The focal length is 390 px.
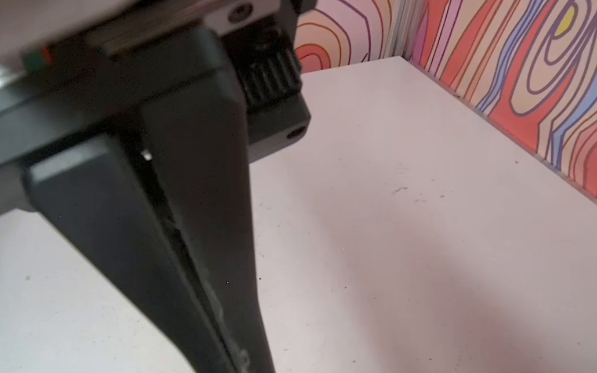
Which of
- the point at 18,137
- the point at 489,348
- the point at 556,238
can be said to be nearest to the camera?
the point at 18,137

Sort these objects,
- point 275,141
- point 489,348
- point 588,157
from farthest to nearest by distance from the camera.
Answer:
point 588,157, point 489,348, point 275,141

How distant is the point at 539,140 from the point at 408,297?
1.178 ft

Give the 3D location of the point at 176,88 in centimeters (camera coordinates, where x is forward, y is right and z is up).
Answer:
(7.5, -2.4, 1.7)

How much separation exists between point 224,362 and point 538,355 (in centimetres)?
35.9

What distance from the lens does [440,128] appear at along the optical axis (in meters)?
0.61

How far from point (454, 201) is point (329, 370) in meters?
0.27

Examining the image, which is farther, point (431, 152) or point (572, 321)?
point (431, 152)

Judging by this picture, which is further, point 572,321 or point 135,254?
point 572,321

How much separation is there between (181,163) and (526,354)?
373mm

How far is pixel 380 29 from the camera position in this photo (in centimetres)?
78.7

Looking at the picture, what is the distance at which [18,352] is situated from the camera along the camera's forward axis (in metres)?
0.30

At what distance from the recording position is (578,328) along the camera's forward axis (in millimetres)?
368

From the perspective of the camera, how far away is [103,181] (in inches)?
2.82

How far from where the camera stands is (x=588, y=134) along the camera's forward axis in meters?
0.54

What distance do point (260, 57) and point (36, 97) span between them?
6.6 centimetres

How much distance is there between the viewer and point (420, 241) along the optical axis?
43.4 cm

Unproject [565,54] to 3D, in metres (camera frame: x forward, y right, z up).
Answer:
(0.562, 0.336, 0.151)

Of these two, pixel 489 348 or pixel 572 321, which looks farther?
pixel 572 321

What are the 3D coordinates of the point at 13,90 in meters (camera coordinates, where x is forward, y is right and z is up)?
(0.071, -0.054, 0.017)

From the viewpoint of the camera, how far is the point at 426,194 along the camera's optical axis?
495mm

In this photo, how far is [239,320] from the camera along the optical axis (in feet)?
0.27

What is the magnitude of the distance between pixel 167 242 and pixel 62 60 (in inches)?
1.48
